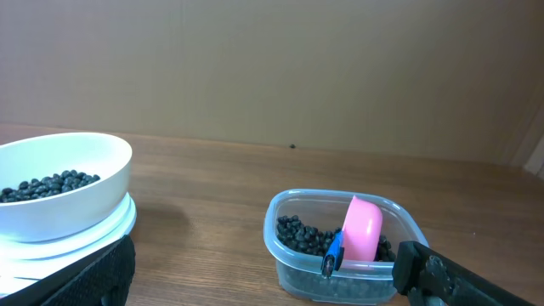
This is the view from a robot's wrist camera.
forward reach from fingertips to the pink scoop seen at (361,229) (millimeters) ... 147
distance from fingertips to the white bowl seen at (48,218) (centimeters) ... 26.3
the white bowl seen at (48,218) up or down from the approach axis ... down
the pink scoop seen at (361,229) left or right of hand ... right
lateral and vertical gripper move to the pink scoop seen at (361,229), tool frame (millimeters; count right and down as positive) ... [91, 113]
